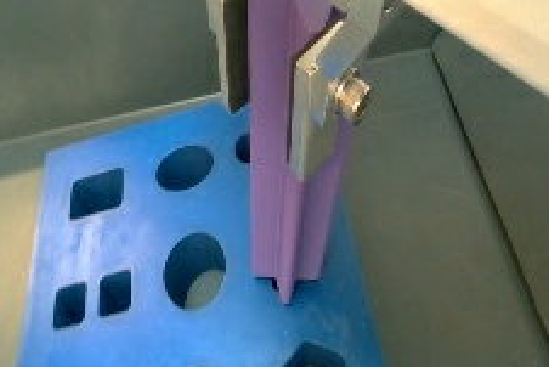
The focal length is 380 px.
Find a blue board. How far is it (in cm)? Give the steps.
Location: (139, 227)
Opposite edges: (27, 305), (368, 305)
Size in the image = 368 - 27 = 341 px
Physical size ~ 23.1 cm
Depth = focal length * physical size / size in the image = 380 * 23.1 / 341 = 25.7 cm
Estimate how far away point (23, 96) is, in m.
0.373
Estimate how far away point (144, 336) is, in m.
0.244
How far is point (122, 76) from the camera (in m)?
0.370
